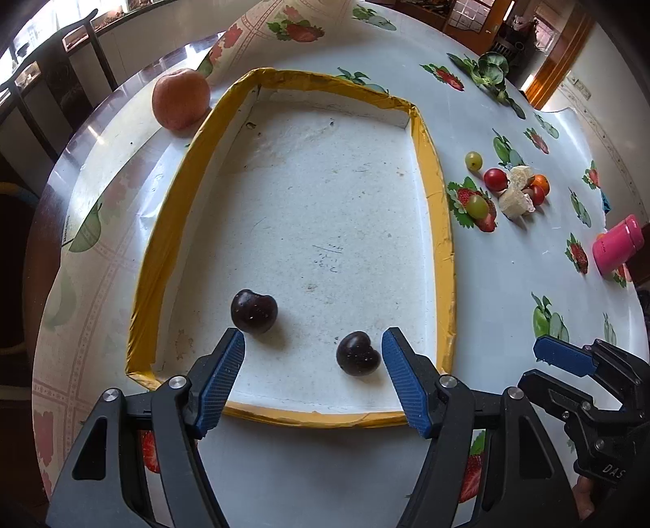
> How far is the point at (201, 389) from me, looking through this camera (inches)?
2.8in
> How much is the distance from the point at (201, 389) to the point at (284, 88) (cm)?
28.4cm
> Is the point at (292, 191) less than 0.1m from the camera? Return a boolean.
false
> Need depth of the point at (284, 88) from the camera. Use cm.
22.5cm
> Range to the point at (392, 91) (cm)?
26.6cm
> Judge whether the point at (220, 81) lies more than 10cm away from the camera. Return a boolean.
true
